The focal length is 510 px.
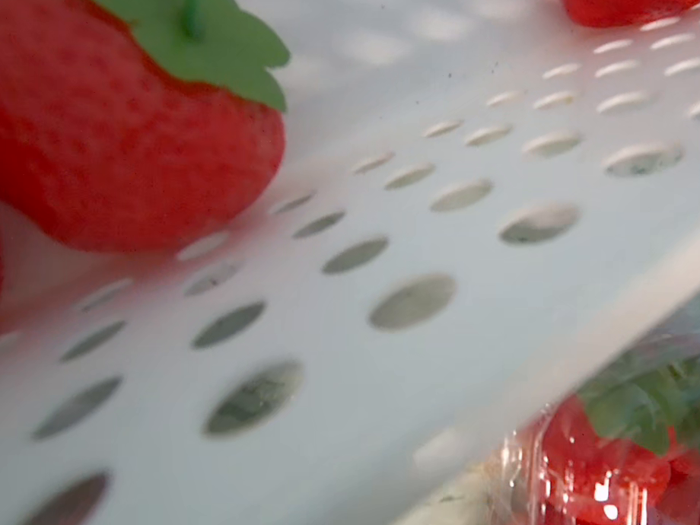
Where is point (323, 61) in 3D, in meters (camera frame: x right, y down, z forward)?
(-0.004, -0.038, 0.108)

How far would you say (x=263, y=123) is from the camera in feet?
0.275

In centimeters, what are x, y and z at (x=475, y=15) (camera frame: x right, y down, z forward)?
(3.0, -5.3, 11.5)

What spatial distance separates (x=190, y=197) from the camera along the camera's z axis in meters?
0.082

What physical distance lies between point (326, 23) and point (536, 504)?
4.82 inches

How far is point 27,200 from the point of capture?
0.268 ft

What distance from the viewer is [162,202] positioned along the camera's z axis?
0.266ft

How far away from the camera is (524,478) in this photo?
13.4 centimetres

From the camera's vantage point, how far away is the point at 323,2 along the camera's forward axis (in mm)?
106

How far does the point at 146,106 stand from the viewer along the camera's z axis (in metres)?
0.077

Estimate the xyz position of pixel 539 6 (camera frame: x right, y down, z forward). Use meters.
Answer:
(0.047, -0.058, 0.119)

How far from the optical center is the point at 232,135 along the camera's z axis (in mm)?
81

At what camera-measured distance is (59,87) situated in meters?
0.075

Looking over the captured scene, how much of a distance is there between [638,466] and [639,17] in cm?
10.2
